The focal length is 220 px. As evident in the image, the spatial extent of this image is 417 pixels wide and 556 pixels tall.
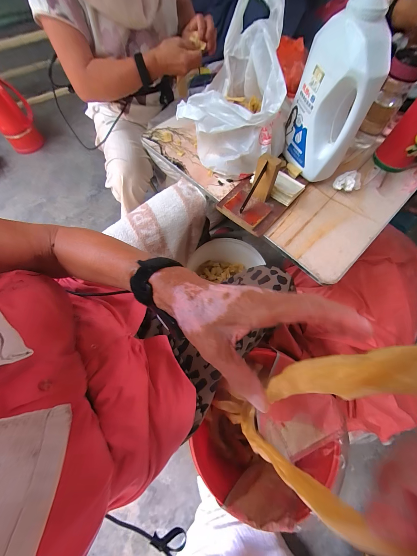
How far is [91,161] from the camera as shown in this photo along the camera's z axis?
138.5 cm

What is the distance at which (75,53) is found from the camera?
583mm

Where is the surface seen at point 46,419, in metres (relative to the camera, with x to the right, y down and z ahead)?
(-0.137, 0.119, 0.184)

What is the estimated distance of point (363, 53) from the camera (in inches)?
13.15

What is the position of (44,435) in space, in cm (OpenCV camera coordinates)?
(-13.8, 13.3, 18.3)

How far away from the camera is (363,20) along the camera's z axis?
312mm

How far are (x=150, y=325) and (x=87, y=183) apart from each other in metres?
1.25

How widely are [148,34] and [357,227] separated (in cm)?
85.8

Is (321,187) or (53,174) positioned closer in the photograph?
(321,187)

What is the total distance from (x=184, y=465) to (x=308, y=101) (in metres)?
1.02

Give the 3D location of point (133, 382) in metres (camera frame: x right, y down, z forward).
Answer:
(-0.104, 0.145, 0.303)

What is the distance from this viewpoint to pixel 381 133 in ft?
1.85

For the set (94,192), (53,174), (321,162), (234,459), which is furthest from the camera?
(53,174)

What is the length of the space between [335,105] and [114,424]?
622 mm

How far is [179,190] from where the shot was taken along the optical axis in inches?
20.34

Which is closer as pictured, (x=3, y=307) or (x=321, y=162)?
(x=3, y=307)

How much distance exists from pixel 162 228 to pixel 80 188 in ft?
3.67

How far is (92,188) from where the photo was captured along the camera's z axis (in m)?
1.22

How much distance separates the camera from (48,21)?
0.55 metres

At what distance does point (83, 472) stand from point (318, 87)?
0.64 meters

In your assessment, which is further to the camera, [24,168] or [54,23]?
[24,168]

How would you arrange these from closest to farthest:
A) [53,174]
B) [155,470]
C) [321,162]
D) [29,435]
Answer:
[29,435] → [155,470] → [321,162] → [53,174]

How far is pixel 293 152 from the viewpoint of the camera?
0.49 meters
